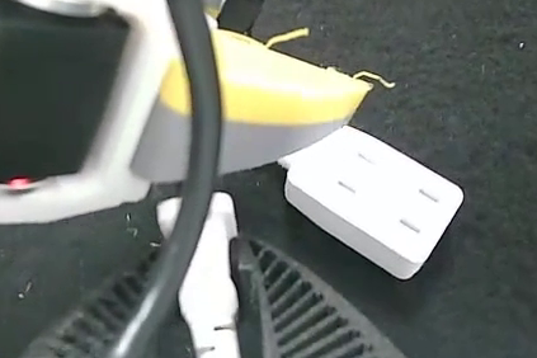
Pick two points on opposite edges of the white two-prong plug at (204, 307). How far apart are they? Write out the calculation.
Real span: about 1.1 cm
Edge pixels: (181, 309), (238, 305)
Span in pixels = sqrt((238 - 181)^2 + (309 - 305)^2) = 57 px
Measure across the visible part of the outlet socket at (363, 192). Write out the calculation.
Real span: about 3.3 cm
Edge pixels: (335, 237), (392, 147)
Span in pixels = sqrt((392 - 335)^2 + (237 - 147)^2) = 107 px
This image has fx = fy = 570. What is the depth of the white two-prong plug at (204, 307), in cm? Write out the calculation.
Depth = focal length * real span / span in pixels = 570 * 1.1 / 57 = 11.0 cm
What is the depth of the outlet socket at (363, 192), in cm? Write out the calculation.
Depth = focal length * real span / span in pixels = 570 * 3.3 / 107 = 17.6 cm
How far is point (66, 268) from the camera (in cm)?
18.4
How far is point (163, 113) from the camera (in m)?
0.10
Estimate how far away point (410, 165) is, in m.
0.17
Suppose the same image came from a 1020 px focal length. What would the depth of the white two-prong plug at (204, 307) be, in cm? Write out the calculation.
Depth = focal length * real span / span in pixels = 1020 * 1.1 / 57 = 19.7 cm
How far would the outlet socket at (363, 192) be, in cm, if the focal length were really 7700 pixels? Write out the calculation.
Depth = focal length * real span / span in pixels = 7700 * 3.3 / 107 = 237.5 cm
